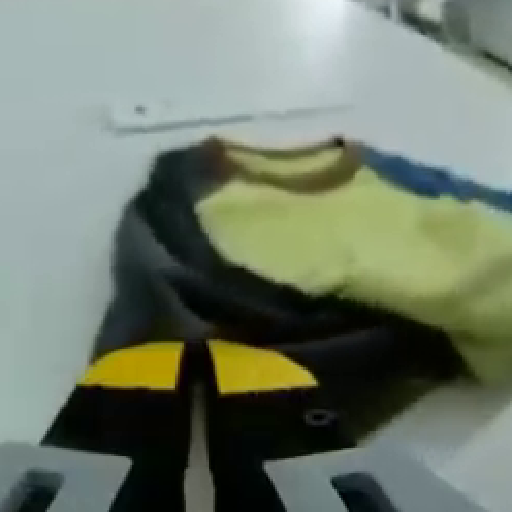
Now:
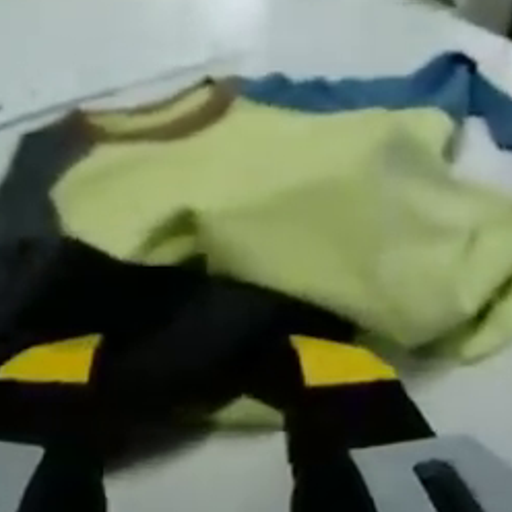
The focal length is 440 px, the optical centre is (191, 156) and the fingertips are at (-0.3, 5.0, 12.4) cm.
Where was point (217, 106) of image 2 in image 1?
[345, 170]
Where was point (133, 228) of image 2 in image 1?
[271, 265]
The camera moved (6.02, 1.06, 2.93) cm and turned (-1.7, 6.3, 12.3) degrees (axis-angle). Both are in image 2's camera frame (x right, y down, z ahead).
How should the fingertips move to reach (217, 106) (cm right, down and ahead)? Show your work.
Match in image 1: (345, 170)
Lens distortion: too large to triangulate
Estimated depth ≈ 32.9 cm
Right of the camera = (x - centre x) × depth / focal length = (217 - 191) × 32.9 / 440 = 1.9 cm
Down from the camera = (y - centre y) × depth / focal length = (106 - 156) × 32.9 / 440 = -3.7 cm
Offset = (right, down, depth) - fingertips = (1.9, -3.7, 32.9) - (-0.3, 5.0, 12.4) = (2.2, -8.7, 20.5) cm
Would closing now pinch that exact spot? no
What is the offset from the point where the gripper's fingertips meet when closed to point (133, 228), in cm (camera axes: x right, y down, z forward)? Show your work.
Match in image 1: (271, 265)
Lens distortion: small
With the camera's turn undone = (271, 265) rotated by (1.7, -6.3, -12.3) degrees = (241, 236)
Parallax in x = 241 - 133 = 108 px
Pixels from centre = 241 - 191 = 50 px
Depth = (focal length × move right - pixels from centre × move ahead) / parallax = (440 × 6.02 - 50 × 2.93) / 108 = (2648.8 - 146.5) / 108 = 2502.3 / 108 = 23.2 cm
Right of the camera = (x - centre x) × depth / focal length = (133 - 191) × 23.2 / 440 = -3.1 cm
Down from the camera = (y - centre y) × depth / focal length = (228 - 156) × 23.2 / 440 = 3.8 cm
Offset = (right, down, depth) - fingertips = (-3.1, 3.8, 23.2) - (-0.3, 5.0, 12.4) = (-2.8, -1.2, 10.8) cm
Would closing now pinch that exact spot? no
